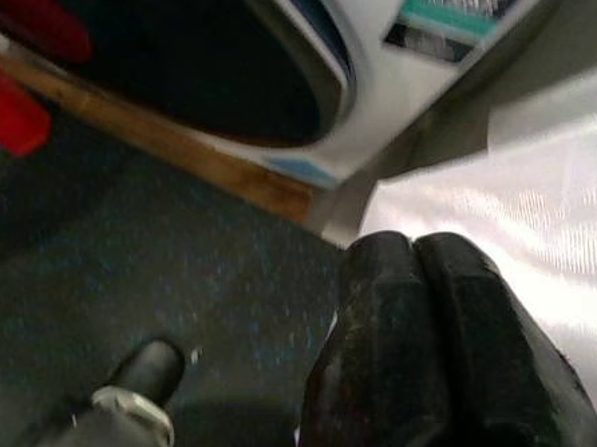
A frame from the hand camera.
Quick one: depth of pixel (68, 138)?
26.5 inches
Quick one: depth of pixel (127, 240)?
26.1 inches
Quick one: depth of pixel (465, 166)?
10.5 inches
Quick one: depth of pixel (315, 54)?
10.7 inches
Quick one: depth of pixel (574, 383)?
2.5 inches
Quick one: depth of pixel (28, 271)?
25.6 inches
